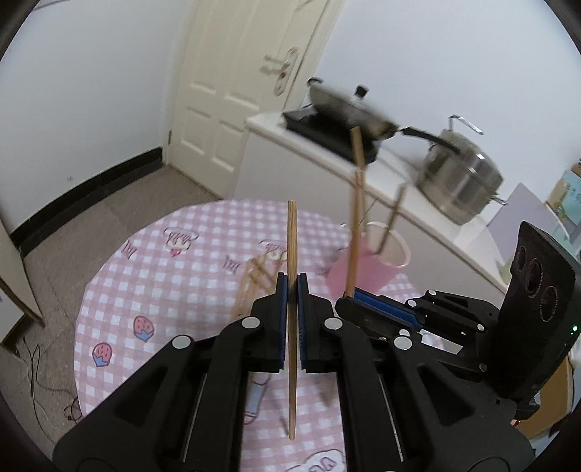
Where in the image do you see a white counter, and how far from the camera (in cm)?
(393, 174), 64.6 cm

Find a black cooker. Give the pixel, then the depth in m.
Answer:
(341, 113), 0.550 m

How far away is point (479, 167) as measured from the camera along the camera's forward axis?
455 mm

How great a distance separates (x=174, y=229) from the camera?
0.308 meters

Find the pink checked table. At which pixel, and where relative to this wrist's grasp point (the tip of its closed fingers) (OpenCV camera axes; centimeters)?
(152, 275), offset (-17.8, 3.1, 11.1)

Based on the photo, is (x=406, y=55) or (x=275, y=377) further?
(x=406, y=55)

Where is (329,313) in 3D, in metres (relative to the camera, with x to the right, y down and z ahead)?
(0.015, 0.037, 0.087)

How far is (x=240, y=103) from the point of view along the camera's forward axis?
3.428 ft

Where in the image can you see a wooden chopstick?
[291, 236]

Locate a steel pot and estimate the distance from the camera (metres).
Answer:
(460, 178), 0.504 metres

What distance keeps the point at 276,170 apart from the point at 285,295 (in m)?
0.521

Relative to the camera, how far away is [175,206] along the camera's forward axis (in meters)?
1.247

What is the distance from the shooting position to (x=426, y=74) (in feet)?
2.069

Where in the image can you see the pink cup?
(366,272)

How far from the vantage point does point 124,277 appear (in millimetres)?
221

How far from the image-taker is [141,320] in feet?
0.643

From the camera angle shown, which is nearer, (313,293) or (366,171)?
(313,293)

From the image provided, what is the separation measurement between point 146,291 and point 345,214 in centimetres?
48.0

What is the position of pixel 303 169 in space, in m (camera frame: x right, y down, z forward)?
(0.028, -0.139, 0.555)

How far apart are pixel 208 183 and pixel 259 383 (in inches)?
56.03

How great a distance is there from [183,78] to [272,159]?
3.668ft

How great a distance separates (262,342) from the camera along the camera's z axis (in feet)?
0.235

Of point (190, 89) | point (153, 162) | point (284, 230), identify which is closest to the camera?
point (284, 230)
